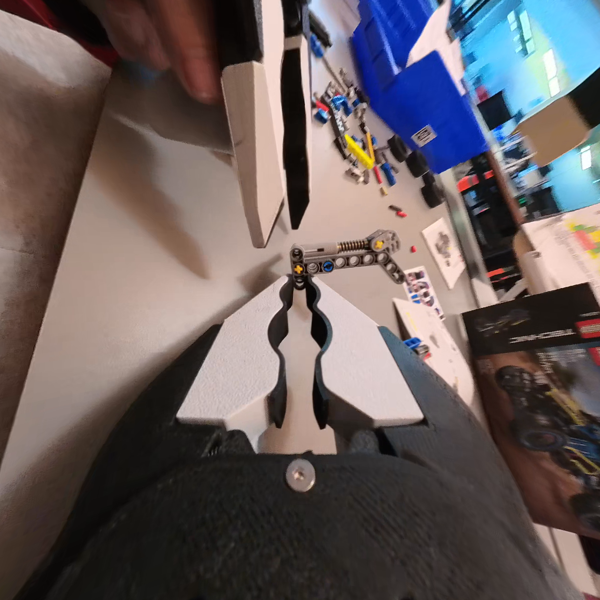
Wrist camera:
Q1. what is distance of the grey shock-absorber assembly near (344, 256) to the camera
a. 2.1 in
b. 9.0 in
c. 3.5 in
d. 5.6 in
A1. d. 5.6 in

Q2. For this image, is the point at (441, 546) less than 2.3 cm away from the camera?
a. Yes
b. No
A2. b. No

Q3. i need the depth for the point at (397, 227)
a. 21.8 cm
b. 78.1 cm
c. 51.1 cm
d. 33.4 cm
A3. d. 33.4 cm

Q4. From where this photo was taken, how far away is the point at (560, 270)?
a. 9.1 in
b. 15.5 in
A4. b. 15.5 in

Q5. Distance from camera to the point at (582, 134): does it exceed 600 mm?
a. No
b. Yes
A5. b. Yes

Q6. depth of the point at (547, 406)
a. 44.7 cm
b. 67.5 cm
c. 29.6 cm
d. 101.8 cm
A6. c. 29.6 cm

